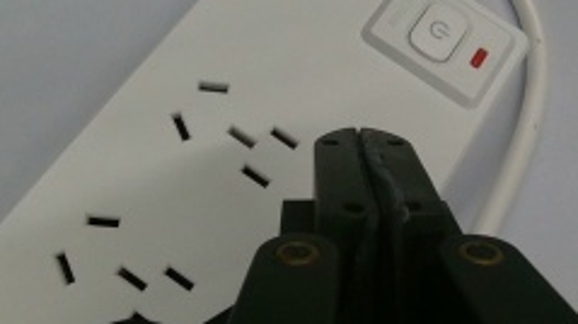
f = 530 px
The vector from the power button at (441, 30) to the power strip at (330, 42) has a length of 0.032 m.
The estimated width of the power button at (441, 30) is 0.012 m.
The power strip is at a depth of 0.147 m.
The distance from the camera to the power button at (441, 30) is 0.149 m.
